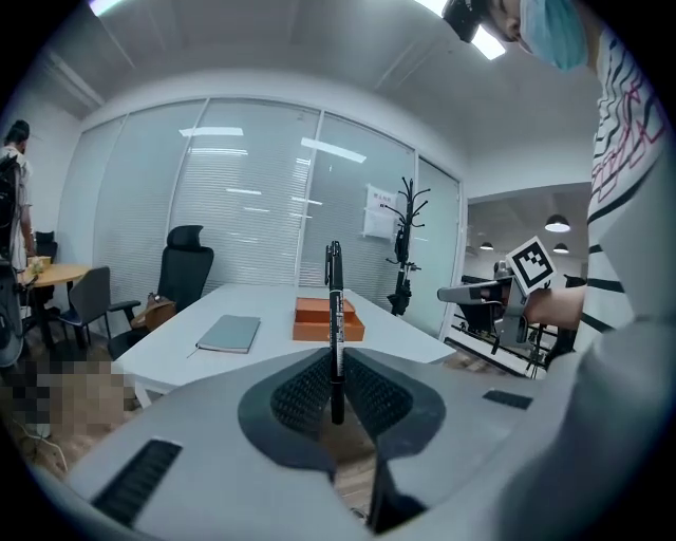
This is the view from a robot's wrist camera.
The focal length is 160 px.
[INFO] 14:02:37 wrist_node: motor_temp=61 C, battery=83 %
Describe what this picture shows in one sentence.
A gripper holds a black pen upright in front of a white table with a notebook and an orange box on it, in an office with glass partitions and a couple of people around.
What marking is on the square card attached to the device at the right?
It has a black and white blocky marker pattern, like a fiducial tag.
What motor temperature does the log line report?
The log line reports a motor temperature of 61 C.
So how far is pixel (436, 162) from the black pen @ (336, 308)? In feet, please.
8.3
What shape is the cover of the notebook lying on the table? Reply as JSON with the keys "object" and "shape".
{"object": "notebook", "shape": "rectangular"}
